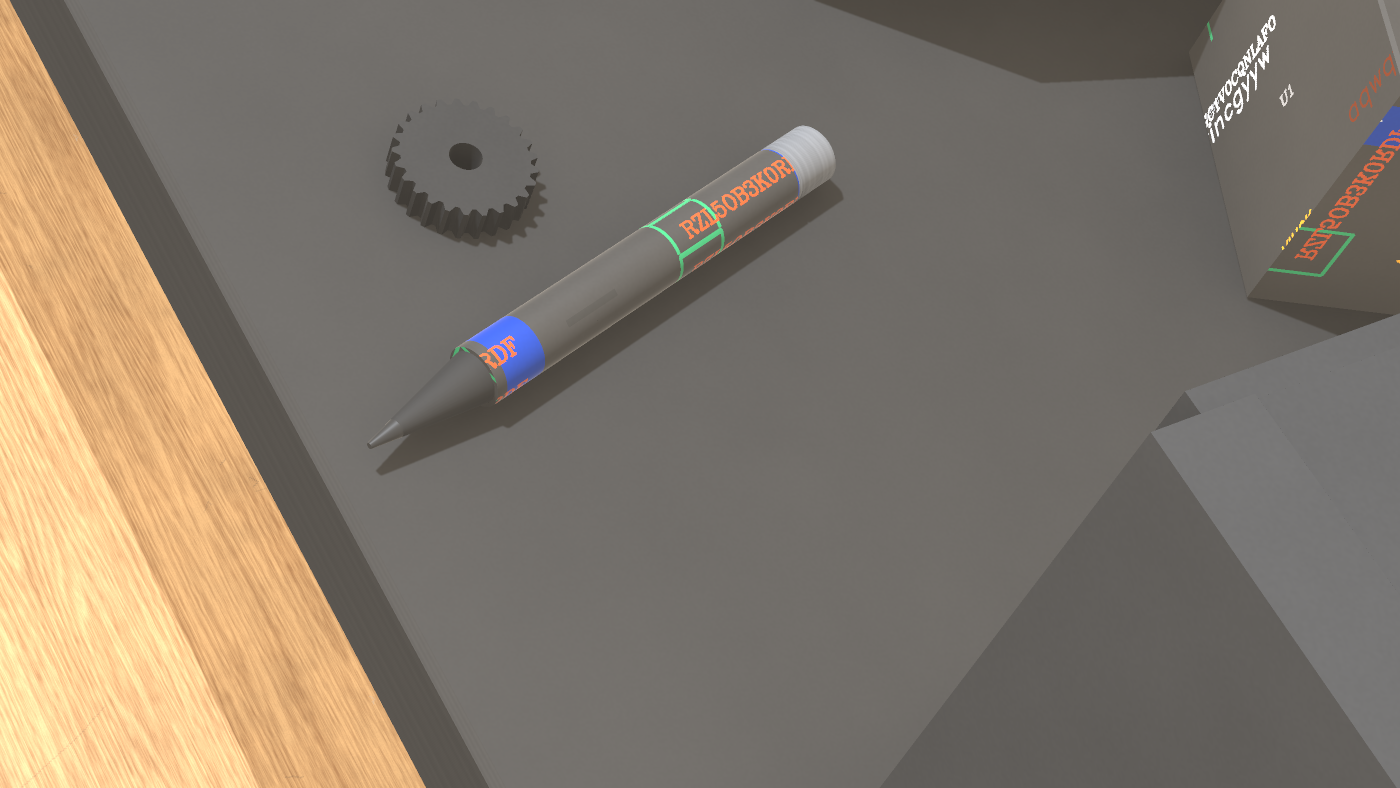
Seen from the camera, of the gear near column 453, row 188 and the point at column 1026, row 759 the further one is the gear near column 453, row 188.
The z-distance from the camera to the point at column 926, row 568 is 51 centimeters.
Of the point at column 291, row 597 and the marker near column 617, row 282, the more remote from the camera is the point at column 291, row 597.
Looking through the camera, the point at column 830, row 166 is about 55 centimeters away.
The 3D distance between the point at column 1062, row 526 and the gear near column 453, row 188 comes to 14 centimeters.
The estimated depth of the point at column 280, row 283 from the camera is 50 centimeters.
The image puts the point at column 1062, row 526 at a depth of 53 centimeters.
The point at column 1146, row 413 has a depth from the camera of 55 centimeters.
